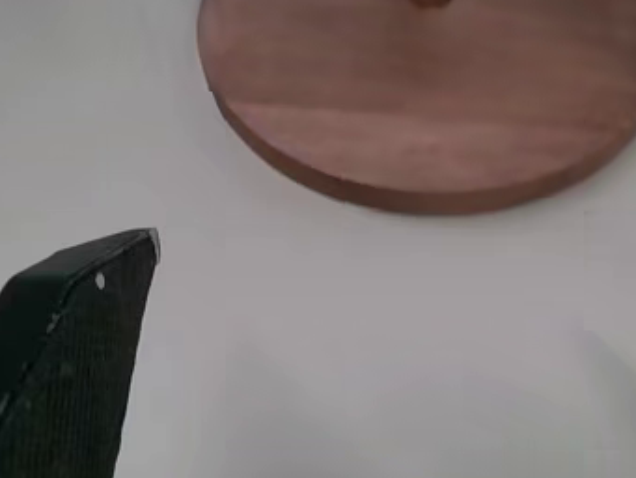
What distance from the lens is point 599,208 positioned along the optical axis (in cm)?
18.8

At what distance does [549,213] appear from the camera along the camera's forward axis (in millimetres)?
189

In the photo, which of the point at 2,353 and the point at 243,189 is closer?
the point at 2,353

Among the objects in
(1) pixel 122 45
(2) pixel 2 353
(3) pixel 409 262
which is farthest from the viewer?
(1) pixel 122 45

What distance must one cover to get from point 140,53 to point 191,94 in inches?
0.99

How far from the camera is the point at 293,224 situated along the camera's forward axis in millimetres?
192

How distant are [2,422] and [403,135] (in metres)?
0.15

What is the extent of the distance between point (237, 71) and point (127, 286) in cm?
12.6

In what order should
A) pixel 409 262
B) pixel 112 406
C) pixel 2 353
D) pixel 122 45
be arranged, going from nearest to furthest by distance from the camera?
pixel 2 353, pixel 112 406, pixel 409 262, pixel 122 45

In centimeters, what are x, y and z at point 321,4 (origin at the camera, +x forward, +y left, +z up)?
(21.8, -0.1, 7.1)

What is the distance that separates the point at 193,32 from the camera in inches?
9.05

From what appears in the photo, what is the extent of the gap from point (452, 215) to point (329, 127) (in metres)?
0.04

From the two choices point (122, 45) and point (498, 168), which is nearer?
point (498, 168)

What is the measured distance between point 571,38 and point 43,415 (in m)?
0.18

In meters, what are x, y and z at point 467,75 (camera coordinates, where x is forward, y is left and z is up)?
(0.201, -0.042, 0.045)

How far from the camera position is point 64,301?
7.3 cm

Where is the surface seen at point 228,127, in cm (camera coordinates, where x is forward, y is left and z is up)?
(20.9, 2.5, 3.2)

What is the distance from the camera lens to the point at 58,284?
0.07 meters

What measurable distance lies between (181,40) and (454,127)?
93 mm

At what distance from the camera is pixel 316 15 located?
216 mm

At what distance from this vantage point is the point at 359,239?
0.19 meters

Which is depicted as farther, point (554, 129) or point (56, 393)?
point (554, 129)

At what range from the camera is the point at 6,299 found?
0.07 metres
